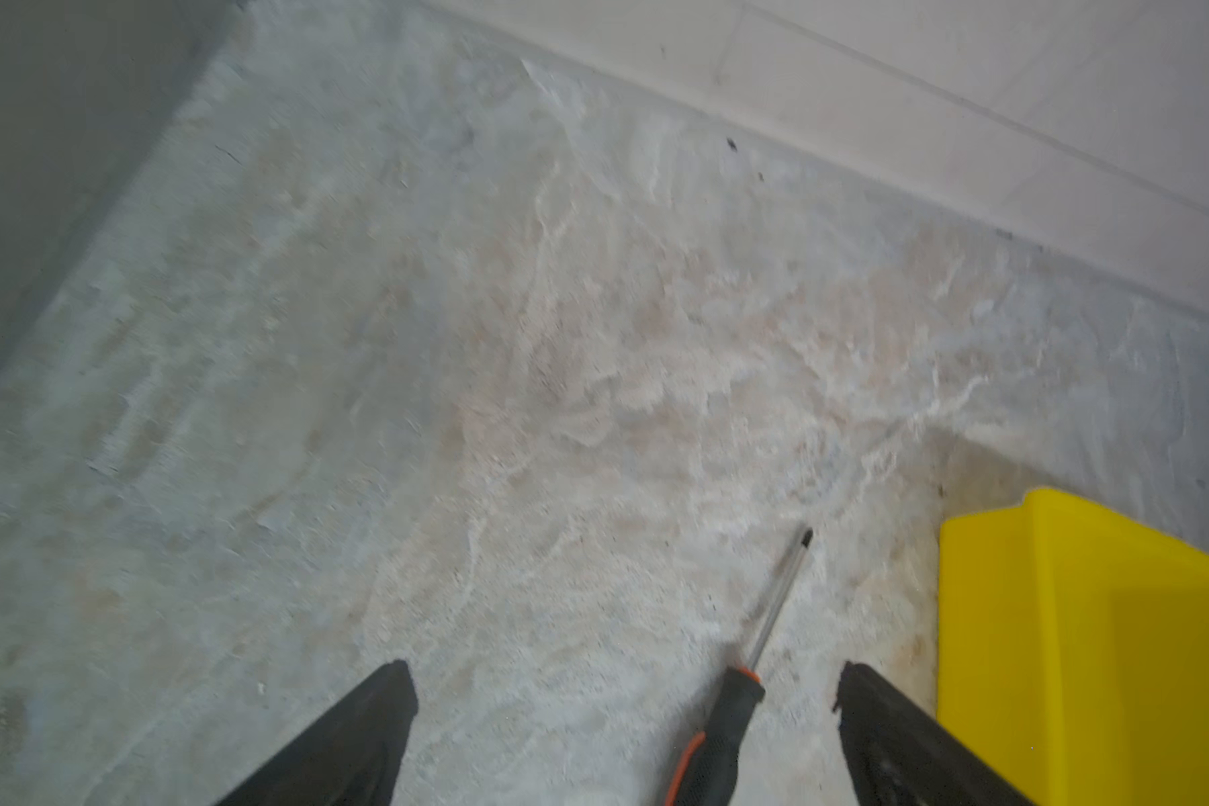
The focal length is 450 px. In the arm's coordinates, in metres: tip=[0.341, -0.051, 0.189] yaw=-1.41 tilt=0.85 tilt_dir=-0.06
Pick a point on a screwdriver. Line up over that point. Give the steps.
Screwdriver: pixel (729, 726)
Going straight down, the gripper lands at: (549, 628)
Error right in the image ~ 0.100 m
Error up in the image ~ -0.047 m
Image right, in the arm's axes = (cos(yaw), sin(yaw)) = (cos(-1.41), sin(-1.41)) = (0.160, -0.987)
Image up, in the arm's axes = (-sin(yaw), cos(yaw)) = (0.987, 0.160)
Move = error right * image right + error up * image up = 0.100 * (0.160, -0.987) + (-0.047) * (0.987, 0.160) = (-0.030, -0.106) m
Goal = tip + move = (0.341, -0.051) + (-0.030, -0.106) = (0.311, -0.157) m
Length of the move = sqrt((-0.030)**2 + (-0.106)**2) = 0.110 m
Lined up before the move (within 0.02 m)? 0.110 >= 0.02, so no
